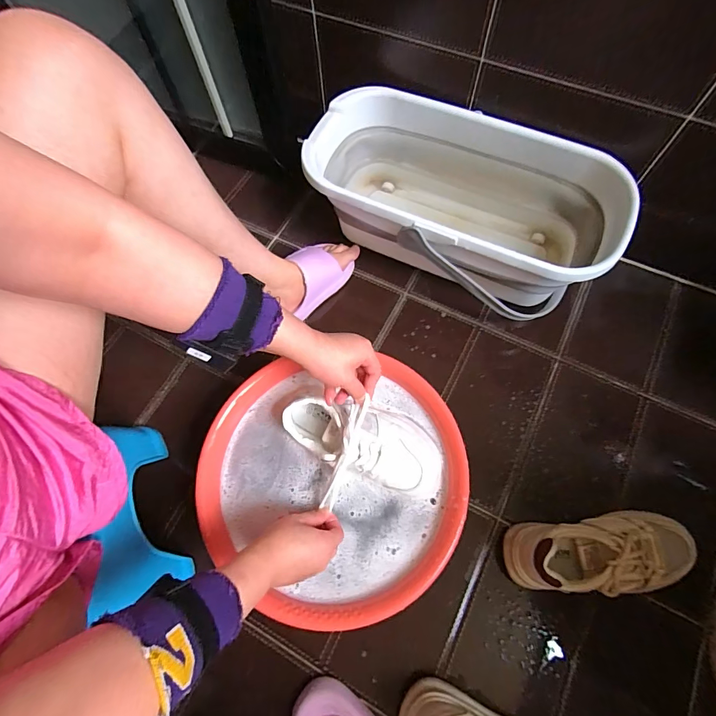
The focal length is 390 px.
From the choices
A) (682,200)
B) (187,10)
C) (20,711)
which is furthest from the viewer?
(187,10)

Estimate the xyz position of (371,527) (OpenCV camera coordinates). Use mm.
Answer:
(19, 230, 536)

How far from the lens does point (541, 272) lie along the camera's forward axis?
0.569 m

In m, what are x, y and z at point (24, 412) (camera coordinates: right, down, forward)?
(-0.298, 0.049, 0.353)

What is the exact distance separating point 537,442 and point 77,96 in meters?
0.737

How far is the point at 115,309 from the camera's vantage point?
0.334m

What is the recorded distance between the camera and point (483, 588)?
591 mm

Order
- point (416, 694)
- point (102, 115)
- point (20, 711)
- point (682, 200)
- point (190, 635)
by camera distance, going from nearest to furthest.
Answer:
point (20, 711) → point (190, 635) → point (102, 115) → point (416, 694) → point (682, 200)

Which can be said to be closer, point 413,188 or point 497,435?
point 497,435

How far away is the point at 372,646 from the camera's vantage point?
1.873 feet

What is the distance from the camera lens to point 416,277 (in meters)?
0.774

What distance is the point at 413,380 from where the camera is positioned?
0.578 meters

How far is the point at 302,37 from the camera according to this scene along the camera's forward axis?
2.410 ft

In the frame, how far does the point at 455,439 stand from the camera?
53.6 centimetres

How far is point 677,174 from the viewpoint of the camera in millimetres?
605

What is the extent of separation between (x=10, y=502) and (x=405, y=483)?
1.351ft

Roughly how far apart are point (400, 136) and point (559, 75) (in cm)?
27.4

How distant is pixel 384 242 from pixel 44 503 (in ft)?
2.078

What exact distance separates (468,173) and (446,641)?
0.779m

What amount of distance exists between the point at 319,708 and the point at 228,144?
3.298 feet

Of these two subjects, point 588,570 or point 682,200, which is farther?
point 682,200

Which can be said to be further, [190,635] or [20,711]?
[190,635]

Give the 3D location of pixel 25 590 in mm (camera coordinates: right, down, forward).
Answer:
(-276, 193, 328)
